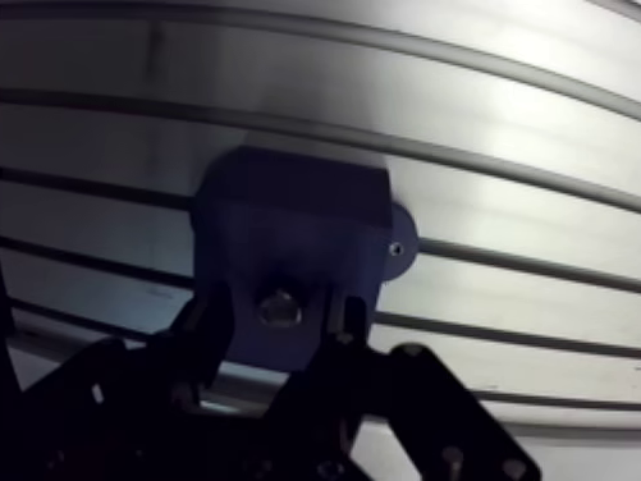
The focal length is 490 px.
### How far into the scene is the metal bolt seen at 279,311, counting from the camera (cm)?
18.1 cm

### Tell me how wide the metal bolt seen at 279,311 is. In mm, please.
16 mm

